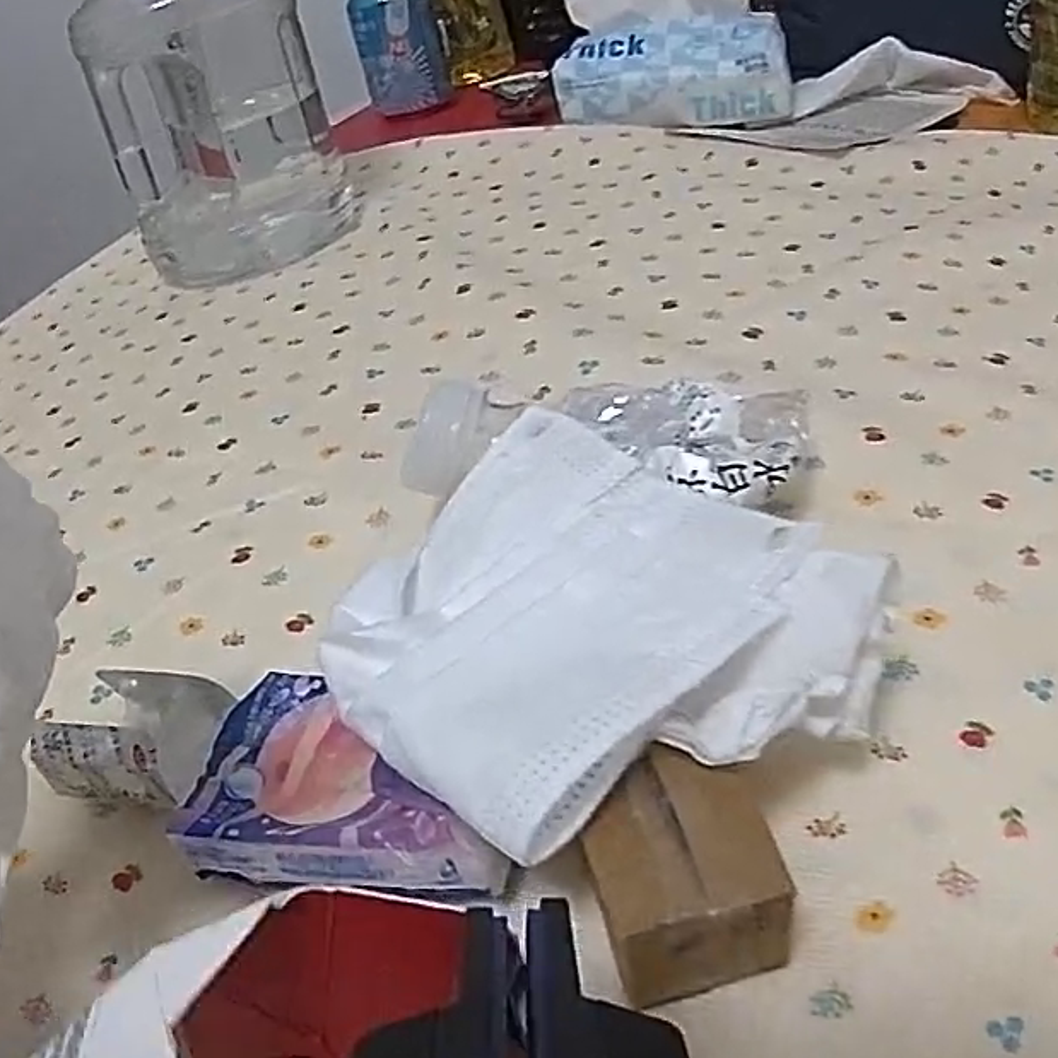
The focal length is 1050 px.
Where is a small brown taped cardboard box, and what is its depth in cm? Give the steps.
Pixel: (686, 865)
Edge pixels: (652, 751), (722, 983)
Span in the image = sqrt((722 - 652)^2 + (983 - 751)^2) = 242 px
Physical span: about 4.4 cm
Distance from the camera = focal length * physical span / span in the image = 1050 * 4.4 / 242 = 19.1 cm
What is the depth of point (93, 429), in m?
0.42
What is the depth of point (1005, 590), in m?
0.24
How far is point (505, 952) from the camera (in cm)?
11.0
